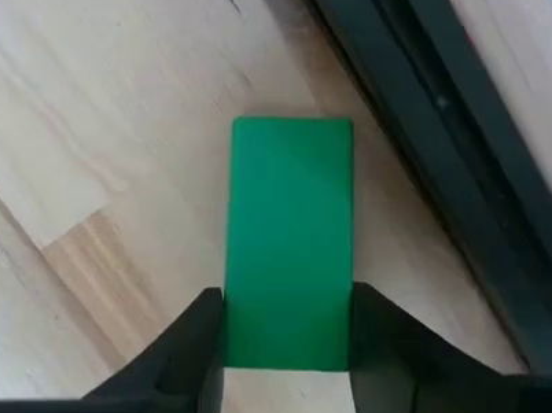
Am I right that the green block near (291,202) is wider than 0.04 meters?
no
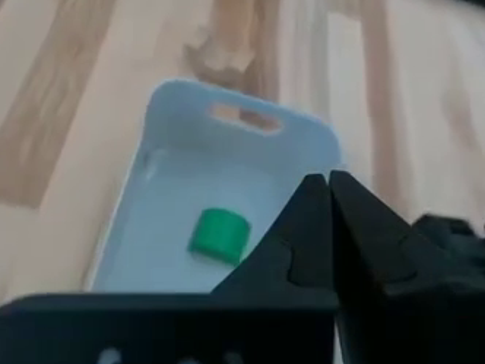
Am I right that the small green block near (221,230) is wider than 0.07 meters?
no
